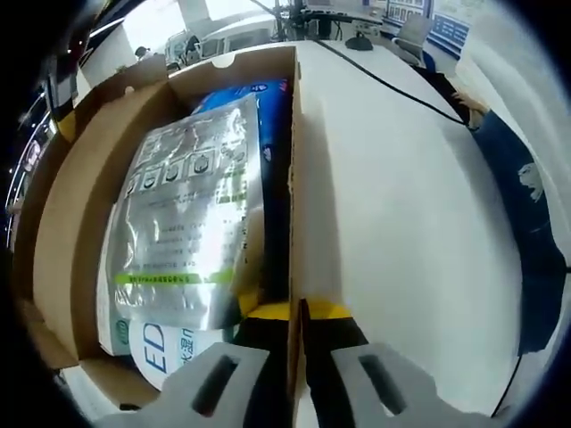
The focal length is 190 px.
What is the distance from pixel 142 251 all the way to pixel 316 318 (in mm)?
97

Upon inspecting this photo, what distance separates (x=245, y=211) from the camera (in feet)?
0.280

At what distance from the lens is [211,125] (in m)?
0.116

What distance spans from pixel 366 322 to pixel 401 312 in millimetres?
29

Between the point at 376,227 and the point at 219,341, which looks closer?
the point at 219,341

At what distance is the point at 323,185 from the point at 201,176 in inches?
4.07

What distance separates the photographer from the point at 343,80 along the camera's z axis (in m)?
0.246

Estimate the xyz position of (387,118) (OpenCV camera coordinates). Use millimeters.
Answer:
(118, -128, 200)

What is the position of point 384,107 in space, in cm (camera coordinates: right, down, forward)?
(12.3, -15.2, 21.0)

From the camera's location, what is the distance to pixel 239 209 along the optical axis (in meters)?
0.086

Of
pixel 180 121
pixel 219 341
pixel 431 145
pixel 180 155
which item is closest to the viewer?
pixel 219 341

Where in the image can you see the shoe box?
[53, 259]

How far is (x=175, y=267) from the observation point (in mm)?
72

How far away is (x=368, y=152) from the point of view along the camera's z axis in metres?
0.177

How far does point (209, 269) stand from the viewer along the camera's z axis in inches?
2.90

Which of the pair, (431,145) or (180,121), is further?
(431,145)

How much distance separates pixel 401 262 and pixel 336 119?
171mm

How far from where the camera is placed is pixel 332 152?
179 mm
